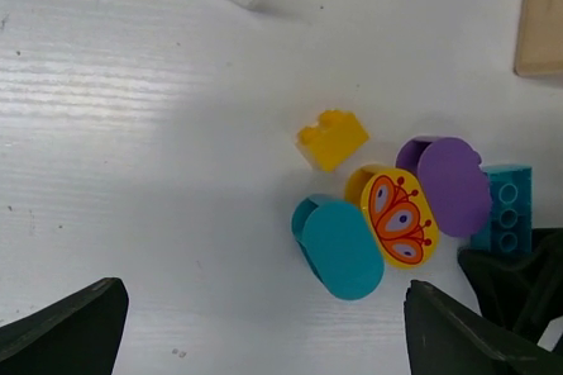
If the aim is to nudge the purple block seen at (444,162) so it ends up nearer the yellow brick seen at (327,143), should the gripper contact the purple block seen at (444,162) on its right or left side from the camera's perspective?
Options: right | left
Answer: right
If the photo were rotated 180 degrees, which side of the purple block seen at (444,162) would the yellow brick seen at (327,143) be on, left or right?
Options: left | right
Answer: right
